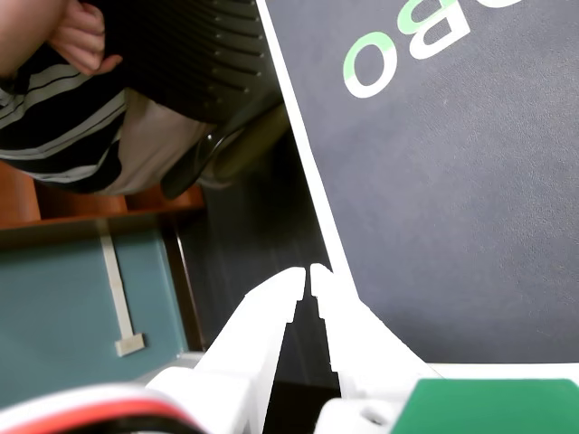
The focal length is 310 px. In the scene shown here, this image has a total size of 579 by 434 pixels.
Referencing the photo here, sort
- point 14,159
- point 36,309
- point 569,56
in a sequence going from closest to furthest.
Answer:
point 569,56, point 14,159, point 36,309

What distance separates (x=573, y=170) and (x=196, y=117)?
0.488m

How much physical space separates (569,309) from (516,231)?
4.3 cm

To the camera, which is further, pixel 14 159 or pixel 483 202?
pixel 14 159

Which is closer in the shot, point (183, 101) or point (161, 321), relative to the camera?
point (183, 101)

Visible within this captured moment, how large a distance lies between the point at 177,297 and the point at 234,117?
0.910 metres

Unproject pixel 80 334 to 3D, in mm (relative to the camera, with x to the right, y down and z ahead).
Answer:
(-658, 359, 1000)

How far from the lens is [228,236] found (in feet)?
3.591

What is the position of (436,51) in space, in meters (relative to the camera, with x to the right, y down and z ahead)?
(0.083, -0.095, 0.176)

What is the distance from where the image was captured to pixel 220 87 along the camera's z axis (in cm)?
50.7

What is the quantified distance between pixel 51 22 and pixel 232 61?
25.3 centimetres

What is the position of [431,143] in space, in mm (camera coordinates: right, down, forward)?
(84, -46, 184)

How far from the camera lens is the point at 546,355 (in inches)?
6.19

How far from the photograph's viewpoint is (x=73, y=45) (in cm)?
32.9

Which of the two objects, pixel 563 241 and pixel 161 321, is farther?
pixel 161 321

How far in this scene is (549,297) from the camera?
0.506 ft

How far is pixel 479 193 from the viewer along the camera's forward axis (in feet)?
0.559

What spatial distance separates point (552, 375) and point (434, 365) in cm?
6.0

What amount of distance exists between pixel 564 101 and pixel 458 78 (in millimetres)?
50

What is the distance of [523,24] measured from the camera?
0.484 ft

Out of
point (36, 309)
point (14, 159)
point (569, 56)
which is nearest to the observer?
point (569, 56)

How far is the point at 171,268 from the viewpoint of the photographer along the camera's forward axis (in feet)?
4.050

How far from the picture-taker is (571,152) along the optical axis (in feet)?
0.466
